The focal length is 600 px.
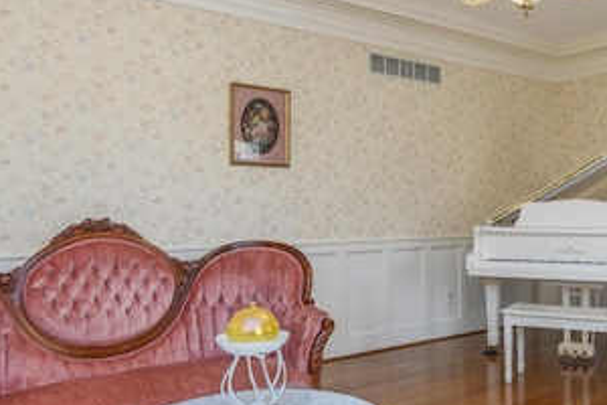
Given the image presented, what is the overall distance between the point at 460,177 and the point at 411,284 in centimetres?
116

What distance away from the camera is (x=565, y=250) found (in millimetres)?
4209

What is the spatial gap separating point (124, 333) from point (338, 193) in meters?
2.10

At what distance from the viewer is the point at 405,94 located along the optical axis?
5.29 meters

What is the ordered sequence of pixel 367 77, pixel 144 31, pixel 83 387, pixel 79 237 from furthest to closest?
pixel 367 77 → pixel 144 31 → pixel 79 237 → pixel 83 387

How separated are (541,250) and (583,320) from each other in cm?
64

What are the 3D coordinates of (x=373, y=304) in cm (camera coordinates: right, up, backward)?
(61, -86, -509)

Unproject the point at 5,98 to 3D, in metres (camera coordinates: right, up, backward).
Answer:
(-1.67, 0.60, -3.86)

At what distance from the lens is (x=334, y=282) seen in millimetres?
4905

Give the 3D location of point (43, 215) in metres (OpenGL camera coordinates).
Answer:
(-1.50, -0.08, -3.96)

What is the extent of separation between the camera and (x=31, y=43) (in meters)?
3.93

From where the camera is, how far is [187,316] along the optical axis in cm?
357

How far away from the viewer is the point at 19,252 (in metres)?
3.90

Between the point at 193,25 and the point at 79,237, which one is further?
the point at 193,25

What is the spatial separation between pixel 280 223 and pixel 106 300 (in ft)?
5.13

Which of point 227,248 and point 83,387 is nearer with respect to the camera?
point 83,387

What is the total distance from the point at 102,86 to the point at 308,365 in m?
2.22

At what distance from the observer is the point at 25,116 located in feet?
12.8

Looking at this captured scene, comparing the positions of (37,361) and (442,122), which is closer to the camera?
(37,361)

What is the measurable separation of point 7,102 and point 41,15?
0.57 meters

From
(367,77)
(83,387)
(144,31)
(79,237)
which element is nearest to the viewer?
(83,387)

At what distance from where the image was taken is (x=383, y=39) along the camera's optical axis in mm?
5166

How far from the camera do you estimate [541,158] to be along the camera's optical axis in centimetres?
621
